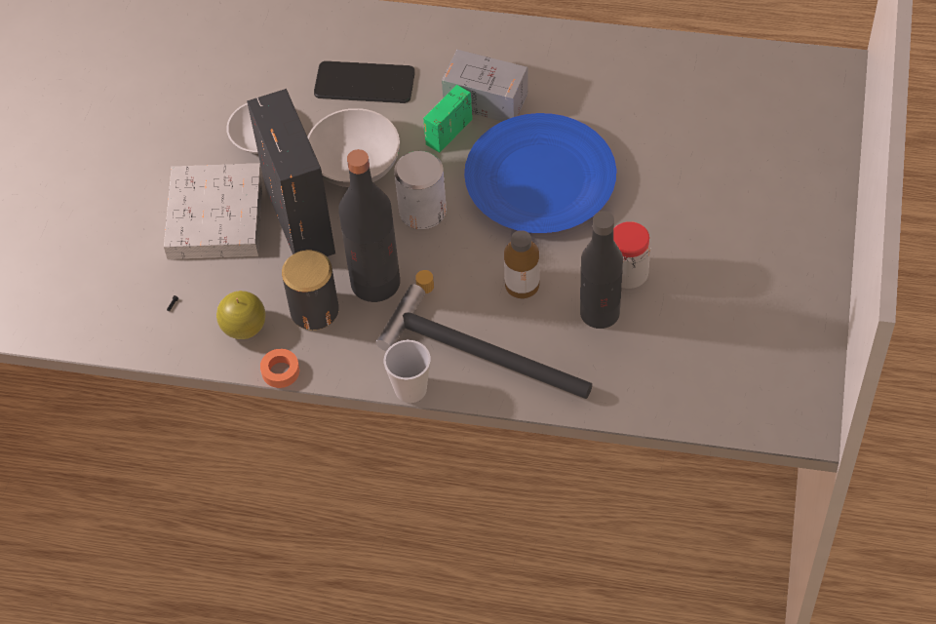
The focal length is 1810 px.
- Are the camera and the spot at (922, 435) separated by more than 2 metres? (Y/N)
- Y
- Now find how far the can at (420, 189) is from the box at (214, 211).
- 0.33 metres
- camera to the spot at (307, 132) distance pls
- 2.93 metres
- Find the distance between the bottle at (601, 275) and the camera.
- 2.58 metres
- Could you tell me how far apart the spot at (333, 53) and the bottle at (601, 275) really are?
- 0.71 metres
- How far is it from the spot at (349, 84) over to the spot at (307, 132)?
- 0.11 metres
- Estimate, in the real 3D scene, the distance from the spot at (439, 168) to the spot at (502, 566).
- 0.94 metres
